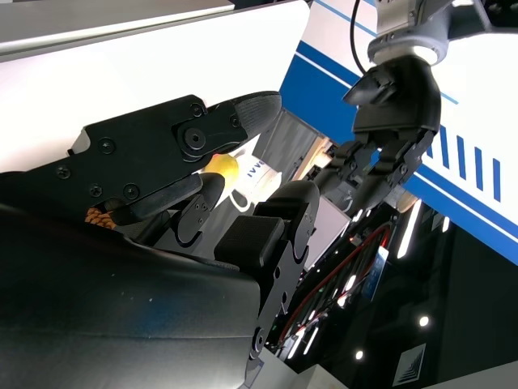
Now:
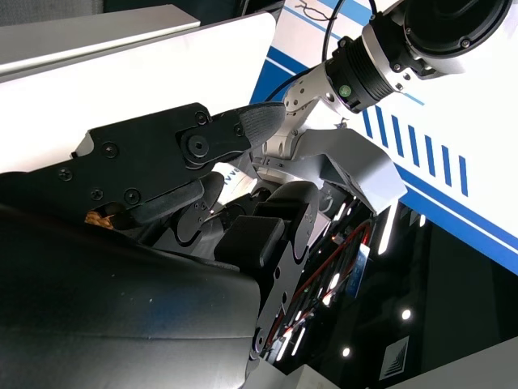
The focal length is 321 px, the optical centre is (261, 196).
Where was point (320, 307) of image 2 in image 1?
[335, 308]
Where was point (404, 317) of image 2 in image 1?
[421, 323]
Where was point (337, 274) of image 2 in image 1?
[354, 276]
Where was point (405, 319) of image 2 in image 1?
[422, 326]
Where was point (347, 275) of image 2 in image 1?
[364, 278]
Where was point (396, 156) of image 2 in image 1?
[424, 157]
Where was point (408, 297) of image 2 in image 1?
[426, 303]
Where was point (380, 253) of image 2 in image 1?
[399, 256]
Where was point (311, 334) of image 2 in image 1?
[324, 334]
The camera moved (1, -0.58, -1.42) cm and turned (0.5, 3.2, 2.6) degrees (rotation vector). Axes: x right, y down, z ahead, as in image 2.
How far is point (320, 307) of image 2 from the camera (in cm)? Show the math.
In image 1: (335, 308)
Lens distortion: small
Without the rotation = (335, 308) rotated by (-0.5, -3.2, -2.6) degrees = (322, 307)
Disparity in x = 322 - 320 = 2 px, too small to triangulate
Estimated depth ≈ 427.5 cm
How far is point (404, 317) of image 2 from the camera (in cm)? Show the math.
In image 1: (421, 323)
Lens distortion: small
Without the rotation = (421, 323) rotated by (-0.5, -3.2, -2.6) degrees = (405, 316)
Disparity in x = 405 - 404 = 1 px, too small to triangulate
Estimated depth ≈ 305.3 cm
